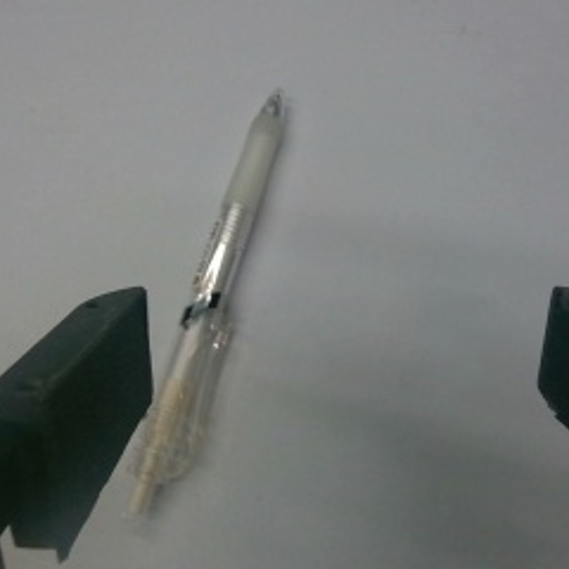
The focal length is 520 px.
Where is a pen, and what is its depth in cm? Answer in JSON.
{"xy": [174, 420], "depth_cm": 15.0}
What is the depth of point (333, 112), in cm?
19.4
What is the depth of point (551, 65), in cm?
19.0
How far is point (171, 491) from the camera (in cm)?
14.4
